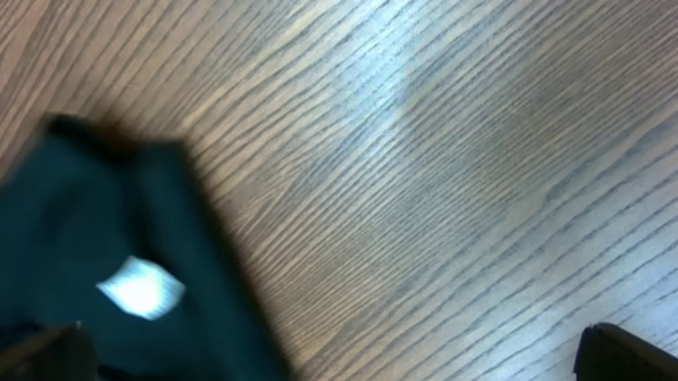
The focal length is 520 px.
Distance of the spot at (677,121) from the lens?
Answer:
0.254 metres.
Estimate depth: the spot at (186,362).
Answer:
0.360 metres.
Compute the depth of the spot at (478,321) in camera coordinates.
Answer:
0.310 metres.
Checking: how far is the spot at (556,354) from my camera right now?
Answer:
0.304 metres.
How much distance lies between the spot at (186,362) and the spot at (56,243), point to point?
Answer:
0.119 metres.
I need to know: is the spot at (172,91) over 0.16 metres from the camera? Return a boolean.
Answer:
True
